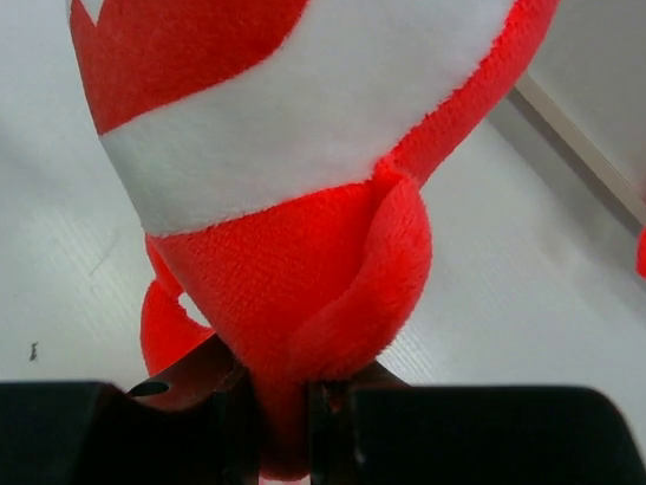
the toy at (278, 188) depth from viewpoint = 8.1 cm.
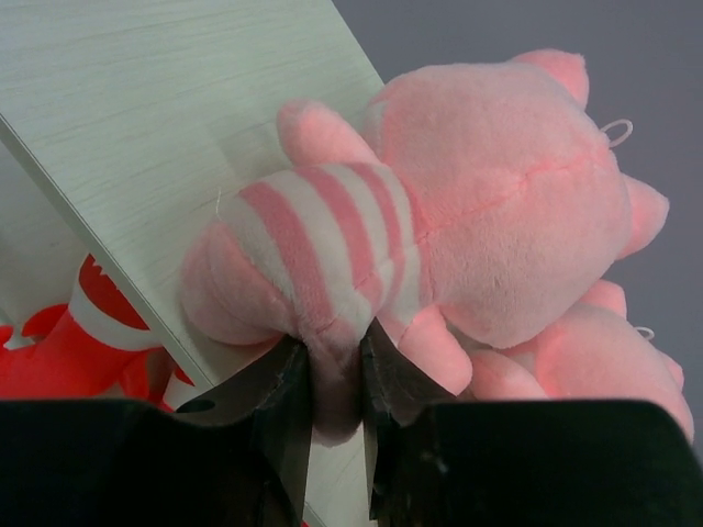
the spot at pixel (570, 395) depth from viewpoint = 19.3 cm.
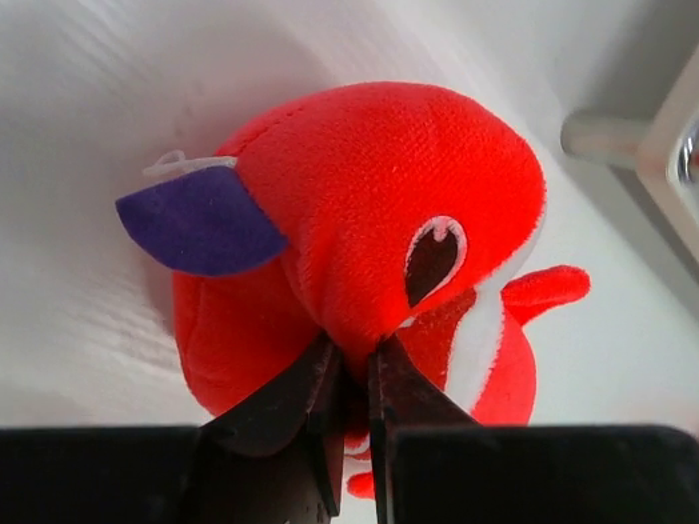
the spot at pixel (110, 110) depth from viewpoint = 16.1 cm.
